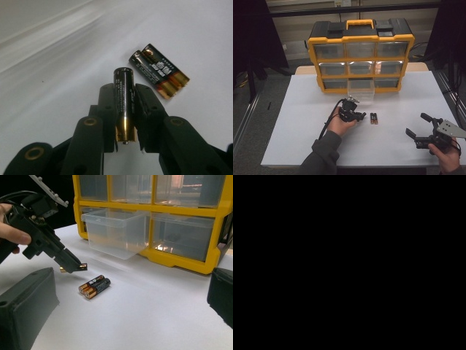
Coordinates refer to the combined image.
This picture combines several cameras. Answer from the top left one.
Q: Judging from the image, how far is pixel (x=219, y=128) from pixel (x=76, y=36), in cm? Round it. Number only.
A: 15
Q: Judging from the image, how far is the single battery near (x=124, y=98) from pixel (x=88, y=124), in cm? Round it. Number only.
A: 3
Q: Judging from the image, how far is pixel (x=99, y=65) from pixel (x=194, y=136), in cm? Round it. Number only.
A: 10
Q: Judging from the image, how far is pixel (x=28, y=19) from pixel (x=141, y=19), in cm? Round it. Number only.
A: 11
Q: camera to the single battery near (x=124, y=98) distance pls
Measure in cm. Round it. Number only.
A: 9
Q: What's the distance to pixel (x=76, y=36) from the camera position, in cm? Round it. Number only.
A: 14
